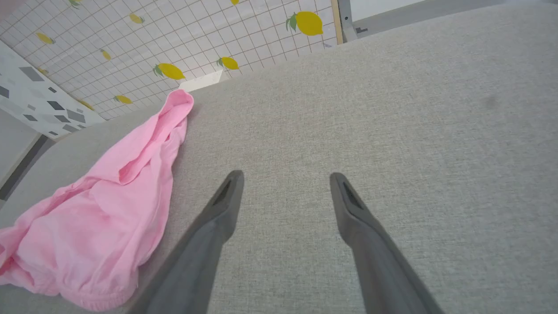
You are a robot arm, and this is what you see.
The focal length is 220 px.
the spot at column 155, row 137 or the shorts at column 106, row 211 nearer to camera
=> shorts at column 106, row 211
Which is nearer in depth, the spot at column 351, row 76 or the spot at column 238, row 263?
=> spot at column 238, row 263
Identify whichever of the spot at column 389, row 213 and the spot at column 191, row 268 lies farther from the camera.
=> spot at column 389, row 213
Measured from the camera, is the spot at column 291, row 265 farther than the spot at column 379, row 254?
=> Yes
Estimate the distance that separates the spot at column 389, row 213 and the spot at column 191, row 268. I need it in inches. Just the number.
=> 5.8
